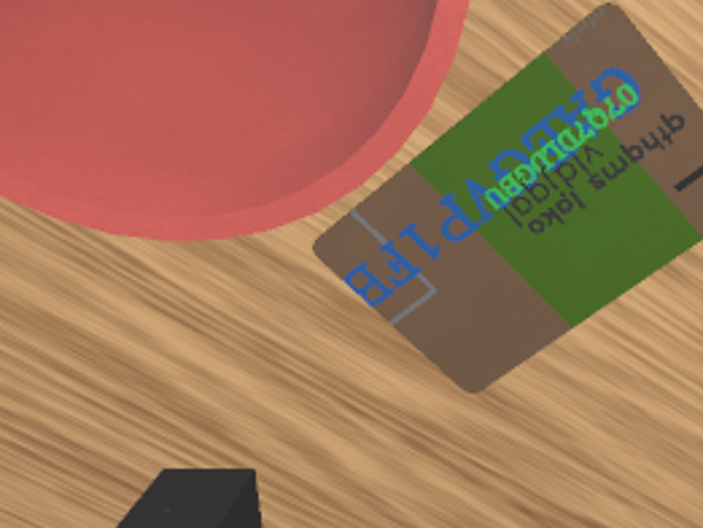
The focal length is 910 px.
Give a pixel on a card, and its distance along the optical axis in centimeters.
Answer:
[542,206], 19.2 centimeters

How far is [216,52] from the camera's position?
0.465 feet

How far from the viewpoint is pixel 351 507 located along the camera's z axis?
0.249 metres

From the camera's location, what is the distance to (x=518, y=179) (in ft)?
0.625

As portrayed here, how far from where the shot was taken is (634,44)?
0.561ft

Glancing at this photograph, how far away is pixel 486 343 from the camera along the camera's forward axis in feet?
0.699

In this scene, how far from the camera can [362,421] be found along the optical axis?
9.19 inches
